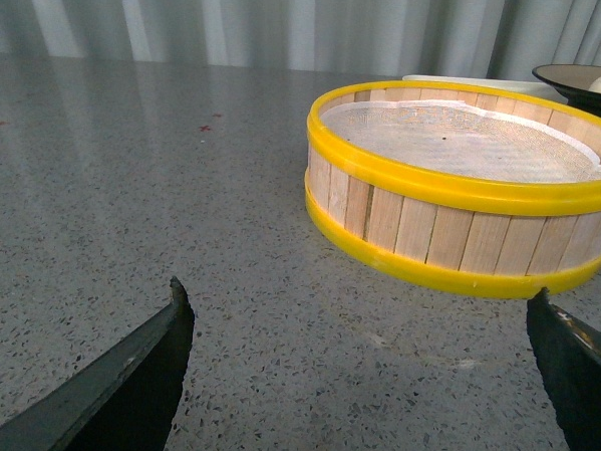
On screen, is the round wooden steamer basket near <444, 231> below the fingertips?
no
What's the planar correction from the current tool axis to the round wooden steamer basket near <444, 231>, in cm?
5.5 centimetres to the right and 3.5 centimetres down
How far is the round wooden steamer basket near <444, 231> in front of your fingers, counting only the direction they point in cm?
9.8 centimetres
